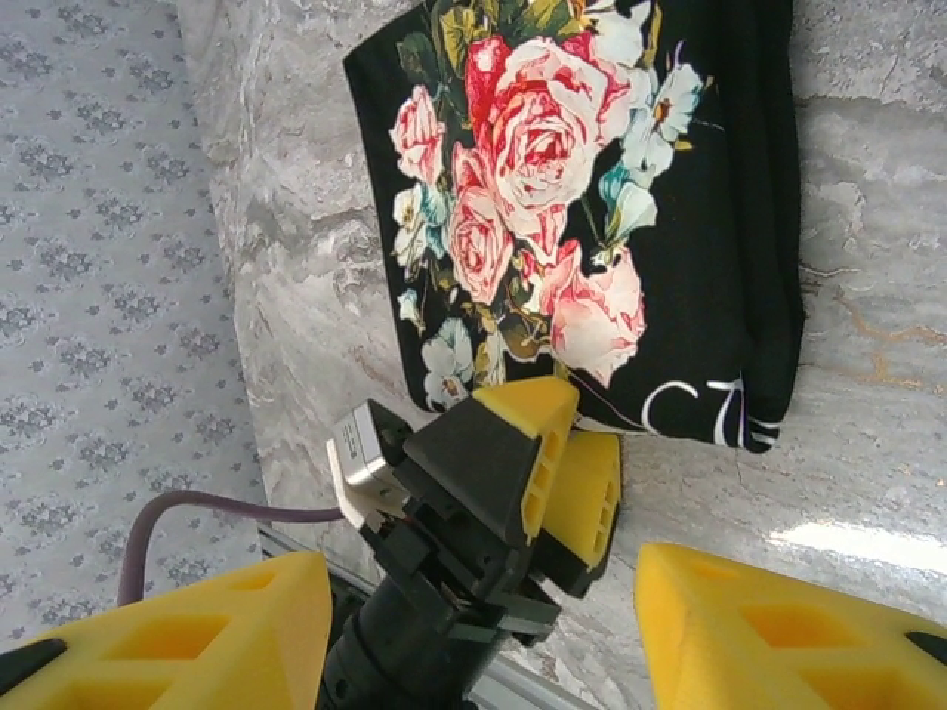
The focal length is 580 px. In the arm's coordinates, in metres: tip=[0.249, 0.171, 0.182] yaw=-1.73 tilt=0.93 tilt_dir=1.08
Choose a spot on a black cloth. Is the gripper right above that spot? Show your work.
Black cloth: at (669, 314)
Where the gripper would land: (867, 397)
Offset right in the picture ≈ -0.048 m
Offset up in the picture ≈ 0.029 m
Picture right, in the arm's axes = (cos(yaw), sin(yaw)) = (cos(-1.73), sin(-1.73)) = (-0.159, -0.987)
Picture up, in the arm's axes = (-sin(yaw), cos(yaw)) = (0.987, -0.159)
Move = offset right × picture right + offset up × picture up = -0.048 × (-0.159, -0.987) + 0.029 × (0.987, -0.159) = (0.036, 0.043) m
Target = tip + move = (0.249, 0.171) + (0.036, 0.043) = (0.285, 0.214) m
Length of the move = √(0.036² + 0.043²) = 0.056 m
Lined up (within 0.02 m)? 0.056 ≥ 0.02, so no
